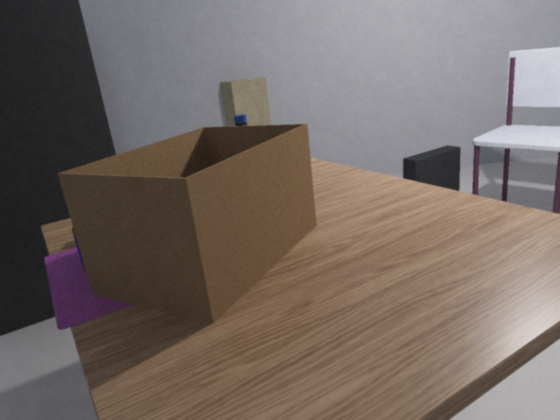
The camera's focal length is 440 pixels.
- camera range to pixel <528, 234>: 80.0 cm
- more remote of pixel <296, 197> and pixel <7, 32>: pixel <7, 32>
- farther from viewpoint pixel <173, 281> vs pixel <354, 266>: pixel <354, 266>
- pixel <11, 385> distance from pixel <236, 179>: 138.7 cm
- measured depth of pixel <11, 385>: 153.1 cm
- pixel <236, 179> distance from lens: 67.1 cm
